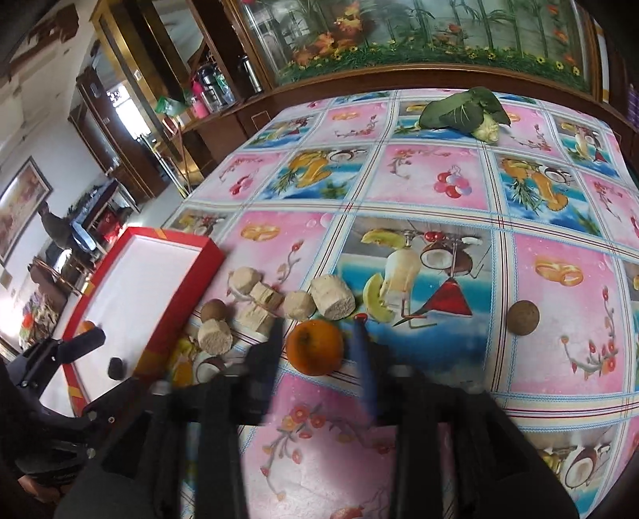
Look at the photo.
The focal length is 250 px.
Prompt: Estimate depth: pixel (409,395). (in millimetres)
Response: 65 mm

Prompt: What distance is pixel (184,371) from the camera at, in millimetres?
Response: 179 mm

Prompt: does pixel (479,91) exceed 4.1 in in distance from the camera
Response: yep

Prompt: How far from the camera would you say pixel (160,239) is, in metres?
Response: 0.302 m

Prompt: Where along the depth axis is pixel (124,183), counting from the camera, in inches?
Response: 116.9 in

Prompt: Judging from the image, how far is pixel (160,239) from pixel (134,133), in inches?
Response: 150.3 in

